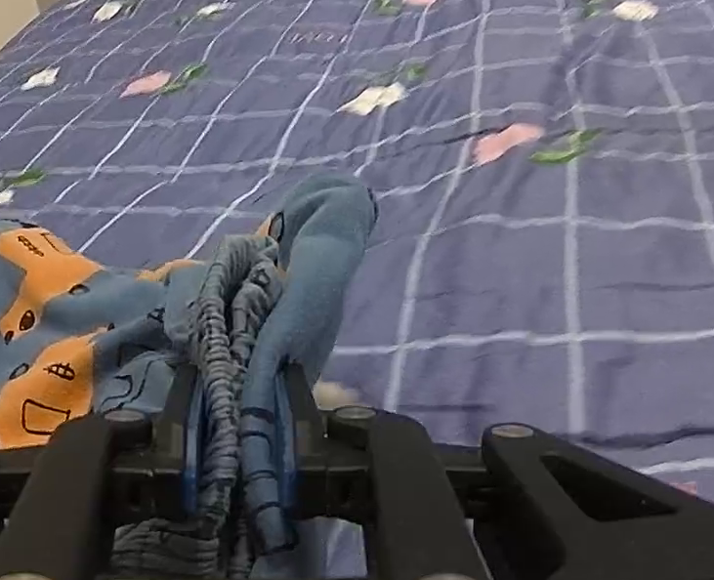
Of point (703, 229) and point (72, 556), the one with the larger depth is point (703, 229).
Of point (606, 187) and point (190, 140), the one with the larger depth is point (190, 140).
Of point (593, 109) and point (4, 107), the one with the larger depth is point (4, 107).
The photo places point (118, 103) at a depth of 0.597 m.
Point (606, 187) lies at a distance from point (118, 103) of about 0.433 m.
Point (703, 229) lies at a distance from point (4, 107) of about 0.625 m.
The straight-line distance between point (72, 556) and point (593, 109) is 0.428 m.
